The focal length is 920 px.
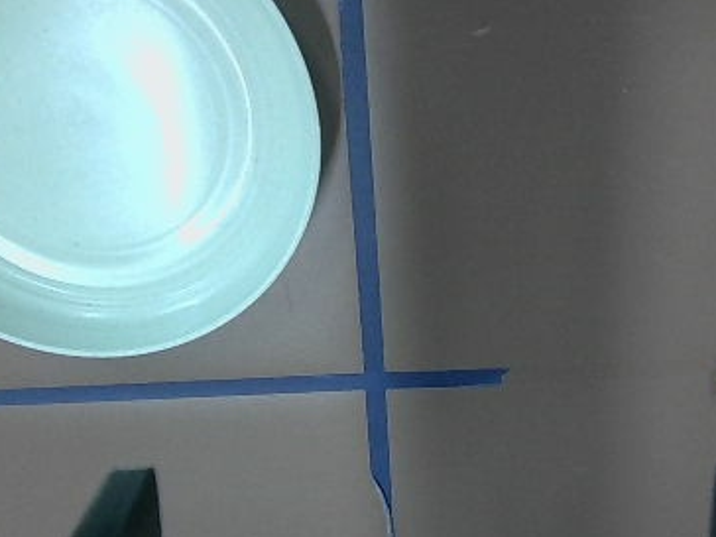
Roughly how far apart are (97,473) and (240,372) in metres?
0.099

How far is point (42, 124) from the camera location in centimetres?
37.1

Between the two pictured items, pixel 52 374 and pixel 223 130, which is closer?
pixel 223 130

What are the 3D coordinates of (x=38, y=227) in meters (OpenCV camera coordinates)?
(-0.136, -0.018, 0.392)

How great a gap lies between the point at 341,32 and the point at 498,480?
0.775 ft

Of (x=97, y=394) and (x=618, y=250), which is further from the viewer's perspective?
(x=97, y=394)

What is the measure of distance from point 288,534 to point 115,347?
5.94 inches

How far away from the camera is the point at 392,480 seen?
18.17 inches

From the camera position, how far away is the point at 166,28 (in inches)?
13.81

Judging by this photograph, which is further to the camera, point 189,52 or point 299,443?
point 299,443

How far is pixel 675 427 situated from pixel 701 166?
13.5 centimetres

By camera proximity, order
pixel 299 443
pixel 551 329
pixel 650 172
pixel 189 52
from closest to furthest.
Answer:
pixel 189 52, pixel 650 172, pixel 551 329, pixel 299 443

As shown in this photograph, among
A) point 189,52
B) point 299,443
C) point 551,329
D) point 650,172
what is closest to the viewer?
point 189,52

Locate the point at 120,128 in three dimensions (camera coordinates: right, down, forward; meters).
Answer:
(-0.095, -0.056, 0.371)

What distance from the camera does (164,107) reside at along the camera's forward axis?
1.201ft

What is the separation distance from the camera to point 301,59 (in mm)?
334

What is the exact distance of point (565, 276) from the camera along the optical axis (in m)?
0.403

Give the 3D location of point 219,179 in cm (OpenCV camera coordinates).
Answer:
(-5.7, -3.6, 37.8)

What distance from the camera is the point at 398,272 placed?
0.404 m

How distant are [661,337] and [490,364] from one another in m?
0.078

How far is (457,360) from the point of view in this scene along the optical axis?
42.6 cm

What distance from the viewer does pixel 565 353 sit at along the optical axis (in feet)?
1.384

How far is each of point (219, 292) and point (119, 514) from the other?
26.6 centimetres
